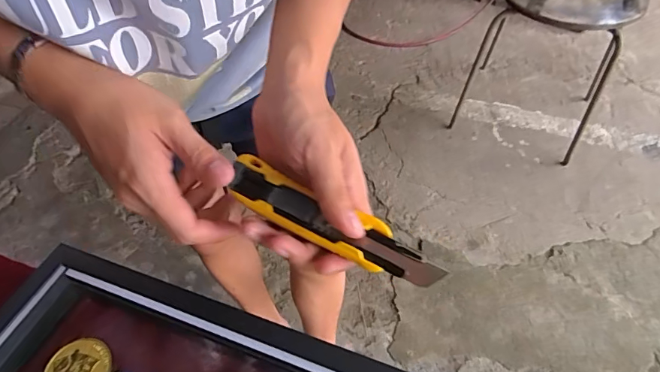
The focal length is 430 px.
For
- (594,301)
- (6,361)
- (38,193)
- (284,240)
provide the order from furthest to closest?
1. (38,193)
2. (594,301)
3. (6,361)
4. (284,240)

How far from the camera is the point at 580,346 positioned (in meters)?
1.073

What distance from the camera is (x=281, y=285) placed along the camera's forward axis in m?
1.184

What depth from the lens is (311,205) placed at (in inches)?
11.59

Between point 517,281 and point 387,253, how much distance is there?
3.397ft

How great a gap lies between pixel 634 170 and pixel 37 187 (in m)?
2.040

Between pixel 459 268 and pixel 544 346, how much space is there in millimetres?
281

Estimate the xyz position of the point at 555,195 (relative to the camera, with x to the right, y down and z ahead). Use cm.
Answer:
(68.9, 3.2, 134.8)

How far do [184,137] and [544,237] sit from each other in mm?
1224

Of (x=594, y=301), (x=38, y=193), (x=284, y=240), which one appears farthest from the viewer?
(x=38, y=193)

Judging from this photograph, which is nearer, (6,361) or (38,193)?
(6,361)

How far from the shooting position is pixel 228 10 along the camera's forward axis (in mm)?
279

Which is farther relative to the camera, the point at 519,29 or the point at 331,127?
the point at 519,29

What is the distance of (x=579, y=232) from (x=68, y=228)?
1.579m

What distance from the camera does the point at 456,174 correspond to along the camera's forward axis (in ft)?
4.591

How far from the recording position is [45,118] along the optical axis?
5.819ft

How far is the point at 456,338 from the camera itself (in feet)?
3.518

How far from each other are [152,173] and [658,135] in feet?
5.929

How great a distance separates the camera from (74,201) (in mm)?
1432

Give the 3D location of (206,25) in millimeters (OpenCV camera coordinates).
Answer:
(-80, -103, 279)

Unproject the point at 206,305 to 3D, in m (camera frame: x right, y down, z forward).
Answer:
(-0.097, 0.093, 0.330)

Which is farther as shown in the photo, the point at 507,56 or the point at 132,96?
the point at 507,56

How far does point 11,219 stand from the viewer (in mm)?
1388
